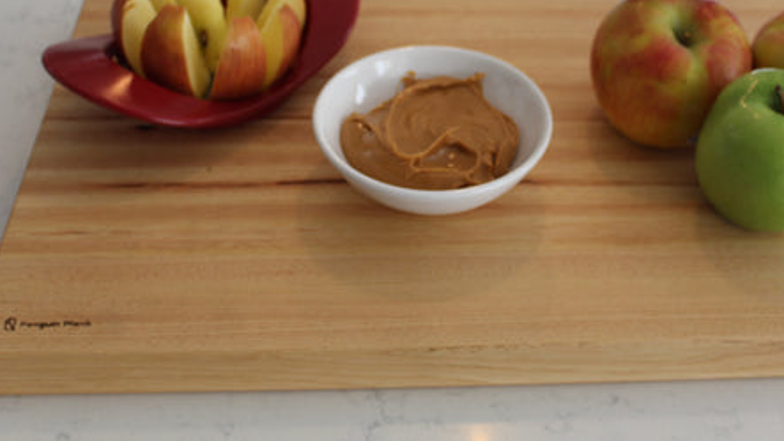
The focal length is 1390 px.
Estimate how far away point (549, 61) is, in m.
0.792
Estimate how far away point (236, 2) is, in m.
0.767
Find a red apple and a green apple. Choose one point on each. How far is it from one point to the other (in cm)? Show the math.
Red apple: at (666, 64), depth ≈ 69.6 cm
Green apple: at (774, 149), depth ≈ 65.6 cm
Difference across the image ≈ 6.1 cm
Depth difference = 69.6 - 65.6 = 4.0 cm
Straight-line distance = sqrt(difference across the image^2 + depth difference^2) = sqrt(6.1^2 + 4.0^2) = 7.3 cm
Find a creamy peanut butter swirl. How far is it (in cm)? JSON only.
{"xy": [432, 135], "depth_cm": 69.4}
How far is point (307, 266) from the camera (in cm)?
66.2
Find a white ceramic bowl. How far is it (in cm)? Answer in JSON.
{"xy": [425, 64], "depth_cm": 73.0}
